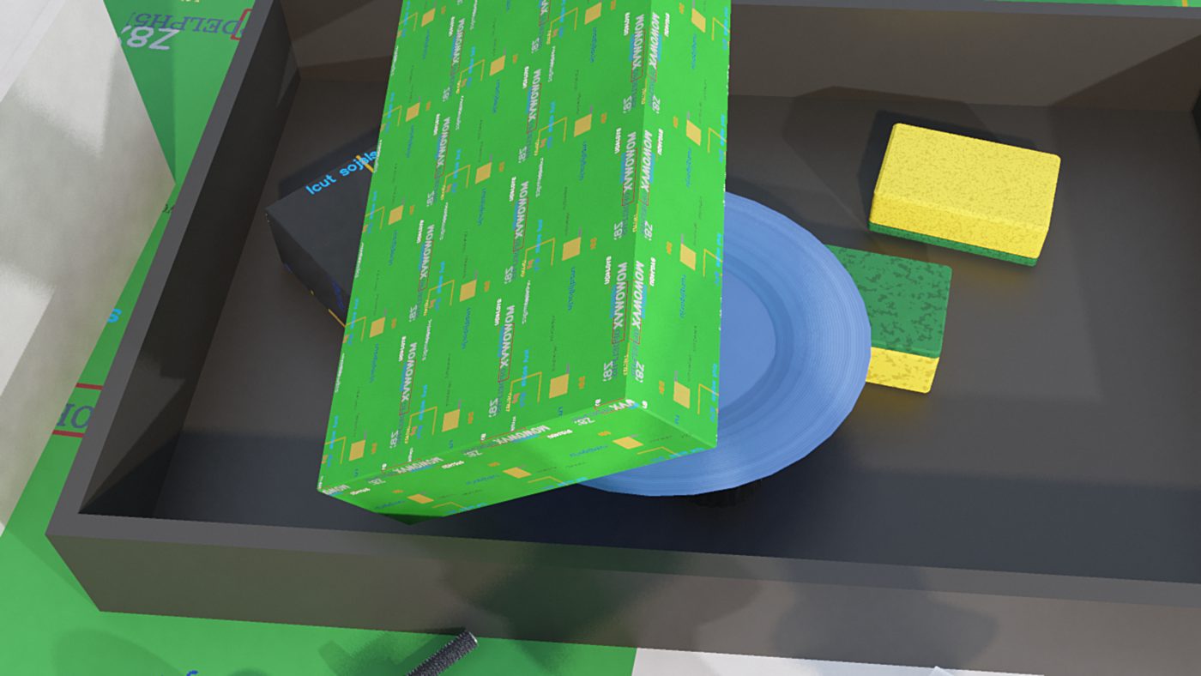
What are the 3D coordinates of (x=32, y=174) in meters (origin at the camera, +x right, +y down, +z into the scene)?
(-0.286, -0.082, 0.660)

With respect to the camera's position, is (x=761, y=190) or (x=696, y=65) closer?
(x=696, y=65)

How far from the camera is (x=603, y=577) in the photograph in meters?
0.567

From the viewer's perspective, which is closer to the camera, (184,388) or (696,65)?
(696,65)

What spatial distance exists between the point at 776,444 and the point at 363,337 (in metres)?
0.198

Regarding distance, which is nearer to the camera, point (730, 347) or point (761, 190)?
point (730, 347)

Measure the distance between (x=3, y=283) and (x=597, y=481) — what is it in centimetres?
31.1

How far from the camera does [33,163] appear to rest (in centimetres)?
66.1

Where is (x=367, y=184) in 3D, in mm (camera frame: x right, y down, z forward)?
(-132, -87, 746)

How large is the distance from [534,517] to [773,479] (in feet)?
0.406

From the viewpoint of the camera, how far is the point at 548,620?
0.604 metres

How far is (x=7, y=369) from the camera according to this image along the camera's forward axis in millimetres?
657

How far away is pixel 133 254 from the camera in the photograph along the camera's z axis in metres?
0.775

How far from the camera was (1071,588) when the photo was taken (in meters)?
0.550

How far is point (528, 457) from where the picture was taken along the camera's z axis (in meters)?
0.524

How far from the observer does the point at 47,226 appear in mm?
679

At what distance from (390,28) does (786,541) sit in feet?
1.368

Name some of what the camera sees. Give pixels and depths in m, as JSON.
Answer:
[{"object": "sponge", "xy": [965, 194], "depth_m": 0.749}]
